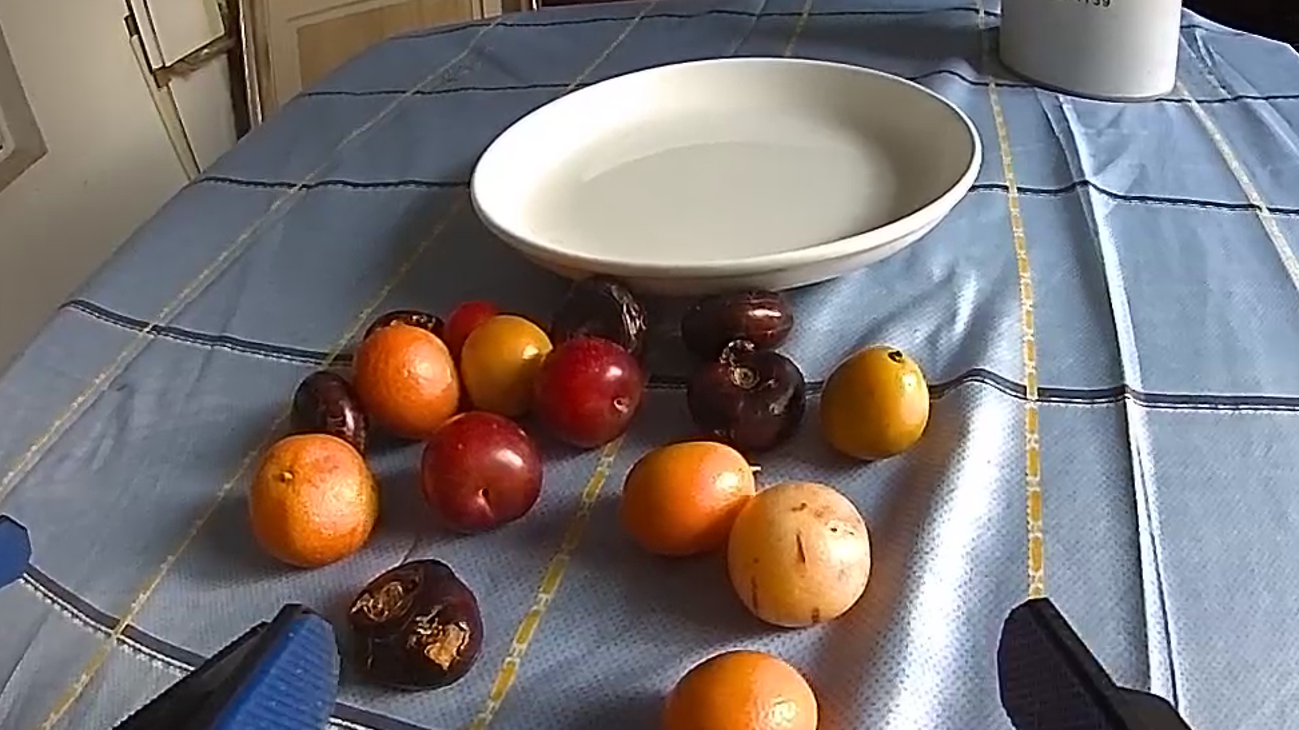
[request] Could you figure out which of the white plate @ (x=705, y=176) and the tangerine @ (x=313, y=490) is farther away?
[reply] white plate
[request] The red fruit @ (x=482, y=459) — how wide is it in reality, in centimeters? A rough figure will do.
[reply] 4
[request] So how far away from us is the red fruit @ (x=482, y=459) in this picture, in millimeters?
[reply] 260
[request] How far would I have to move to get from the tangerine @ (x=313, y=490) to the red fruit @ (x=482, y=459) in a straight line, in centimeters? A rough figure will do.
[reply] 6
